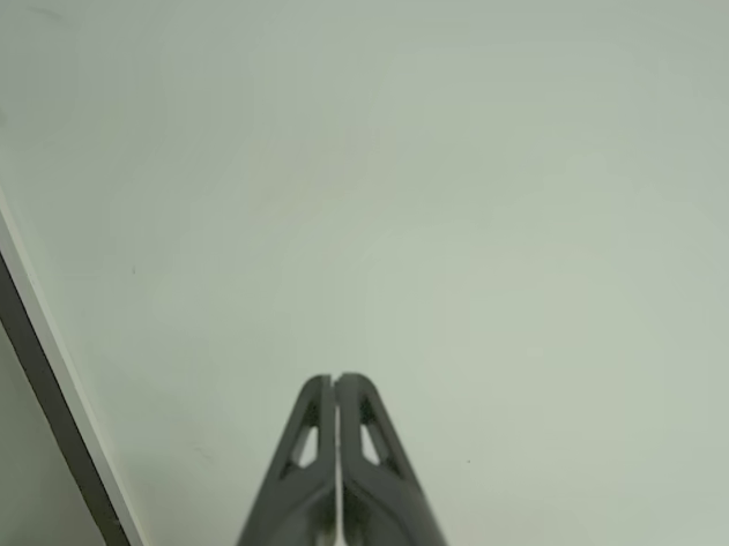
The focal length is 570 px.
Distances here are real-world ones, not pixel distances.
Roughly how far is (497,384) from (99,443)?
573 mm

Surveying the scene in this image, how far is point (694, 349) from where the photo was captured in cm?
71.4

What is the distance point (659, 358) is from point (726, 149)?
25.6 cm

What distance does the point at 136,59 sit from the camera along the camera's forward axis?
583 mm

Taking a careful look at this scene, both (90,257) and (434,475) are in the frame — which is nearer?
(90,257)

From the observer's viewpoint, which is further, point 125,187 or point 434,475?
point 434,475

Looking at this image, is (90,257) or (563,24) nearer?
(563,24)

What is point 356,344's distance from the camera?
71.7 centimetres

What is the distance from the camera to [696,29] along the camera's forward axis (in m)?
0.576

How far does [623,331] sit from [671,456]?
0.227 m

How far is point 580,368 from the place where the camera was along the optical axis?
729 mm

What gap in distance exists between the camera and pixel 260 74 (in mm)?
590

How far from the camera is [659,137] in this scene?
616 mm

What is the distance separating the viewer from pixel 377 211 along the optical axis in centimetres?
64.7

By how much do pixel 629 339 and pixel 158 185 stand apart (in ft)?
1.941

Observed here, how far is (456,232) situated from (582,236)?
140 millimetres

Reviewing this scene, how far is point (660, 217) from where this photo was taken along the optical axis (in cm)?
64.9

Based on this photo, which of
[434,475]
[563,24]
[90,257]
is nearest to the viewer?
[563,24]

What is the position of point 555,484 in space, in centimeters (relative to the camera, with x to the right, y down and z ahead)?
(27.9, 30.8, 80.6)

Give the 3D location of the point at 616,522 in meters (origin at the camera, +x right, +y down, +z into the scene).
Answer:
(0.384, 0.378, 0.834)

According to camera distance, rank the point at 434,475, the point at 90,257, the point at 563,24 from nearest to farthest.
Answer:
1. the point at 563,24
2. the point at 90,257
3. the point at 434,475

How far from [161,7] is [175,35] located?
0.087 feet

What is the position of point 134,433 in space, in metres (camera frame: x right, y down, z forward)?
(-0.335, 0.233, 0.779)
